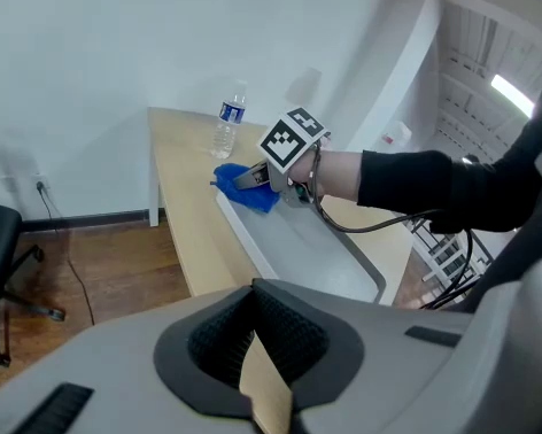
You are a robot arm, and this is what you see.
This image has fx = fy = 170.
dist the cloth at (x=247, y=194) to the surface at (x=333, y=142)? 130.4 cm
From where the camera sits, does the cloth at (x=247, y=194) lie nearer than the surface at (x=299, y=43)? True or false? true
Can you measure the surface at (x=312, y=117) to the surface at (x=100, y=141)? 87.5 cm
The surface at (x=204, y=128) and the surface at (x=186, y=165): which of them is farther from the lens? the surface at (x=204, y=128)
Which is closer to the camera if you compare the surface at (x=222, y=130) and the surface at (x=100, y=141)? the surface at (x=222, y=130)
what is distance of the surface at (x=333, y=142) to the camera 135.6 cm
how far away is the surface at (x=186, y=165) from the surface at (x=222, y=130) 14.4 cm
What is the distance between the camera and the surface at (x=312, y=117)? 24.4 cm
